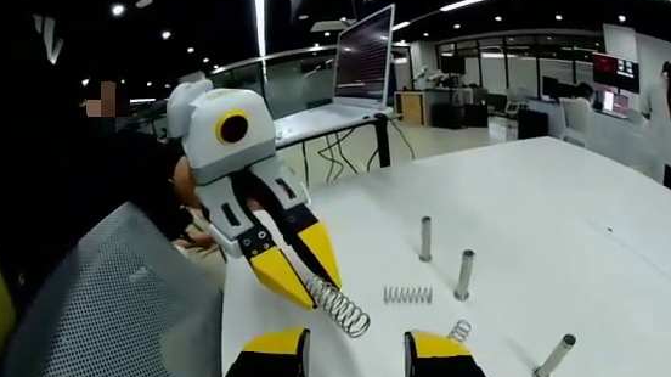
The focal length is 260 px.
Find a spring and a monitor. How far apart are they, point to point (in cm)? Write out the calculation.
Spring: at (394, 293), depth: about 27.3 cm
Monitor: at (361, 74), depth: about 56.5 cm
Gap in the image plane: about 44.2 cm
Depth gap = 56.5 - 27.3 = 29.2 cm
Total distance = sqrt(gap in the image plane^2 + depth gap^2) = sqrt(44.2^2 + 29.2^2) = 53.0 cm
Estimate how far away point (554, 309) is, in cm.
20.0
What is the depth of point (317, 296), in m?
0.154
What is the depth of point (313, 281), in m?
0.162
